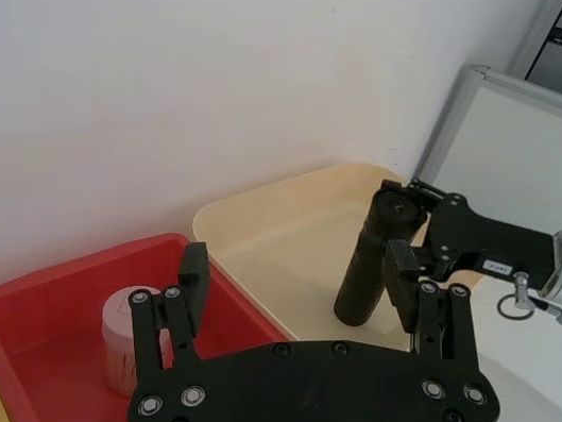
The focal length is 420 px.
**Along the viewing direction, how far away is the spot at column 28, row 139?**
It's roughly 32.7 centimetres from the lens.

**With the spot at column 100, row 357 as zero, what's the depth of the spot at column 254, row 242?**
17.1 centimetres more distance.

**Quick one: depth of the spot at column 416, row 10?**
Close to 58.7 centimetres.

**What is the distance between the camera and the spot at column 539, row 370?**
Estimated at 46.7 centimetres.

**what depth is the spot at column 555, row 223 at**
Roughly 78.0 centimetres.

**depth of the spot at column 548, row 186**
76.7 centimetres from the camera.

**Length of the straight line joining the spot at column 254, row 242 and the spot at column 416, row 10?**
Best guess: 39.8 centimetres.

